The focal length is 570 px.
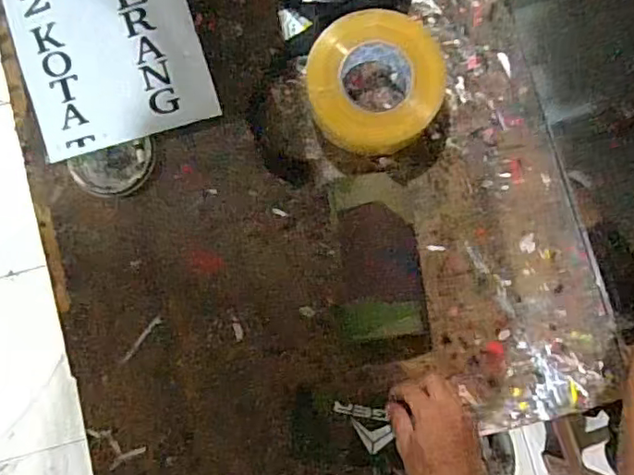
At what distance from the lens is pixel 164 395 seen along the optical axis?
2.110ft

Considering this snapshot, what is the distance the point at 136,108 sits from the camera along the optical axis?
0.65m

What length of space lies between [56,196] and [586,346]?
2.049 feet

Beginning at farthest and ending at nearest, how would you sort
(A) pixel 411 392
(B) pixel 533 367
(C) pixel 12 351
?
(C) pixel 12 351 → (B) pixel 533 367 → (A) pixel 411 392

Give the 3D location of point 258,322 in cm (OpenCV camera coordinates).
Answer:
(-6.6, 9.6, 64.8)

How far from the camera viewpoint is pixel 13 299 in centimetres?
128.8

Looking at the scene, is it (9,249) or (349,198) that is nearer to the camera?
(349,198)

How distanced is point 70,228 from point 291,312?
0.891ft

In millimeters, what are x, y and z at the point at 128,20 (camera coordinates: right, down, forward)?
(-211, -242, 638)

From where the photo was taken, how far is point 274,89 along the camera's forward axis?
0.67 meters

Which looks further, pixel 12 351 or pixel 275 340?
pixel 12 351

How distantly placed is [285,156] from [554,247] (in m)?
0.33

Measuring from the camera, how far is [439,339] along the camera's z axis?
640mm

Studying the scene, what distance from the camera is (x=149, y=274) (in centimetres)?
65.7

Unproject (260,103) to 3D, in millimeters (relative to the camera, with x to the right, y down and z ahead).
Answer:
(-66, -156, 668)

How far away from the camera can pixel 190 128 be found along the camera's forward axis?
662 mm

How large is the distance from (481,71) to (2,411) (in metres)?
1.22

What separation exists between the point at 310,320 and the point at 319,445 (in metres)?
0.14

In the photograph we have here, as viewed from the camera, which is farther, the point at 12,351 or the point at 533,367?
the point at 12,351

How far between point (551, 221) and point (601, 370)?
174 mm

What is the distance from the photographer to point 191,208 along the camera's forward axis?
66.2cm

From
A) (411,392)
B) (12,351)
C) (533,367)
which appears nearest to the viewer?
(411,392)

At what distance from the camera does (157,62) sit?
0.65 metres
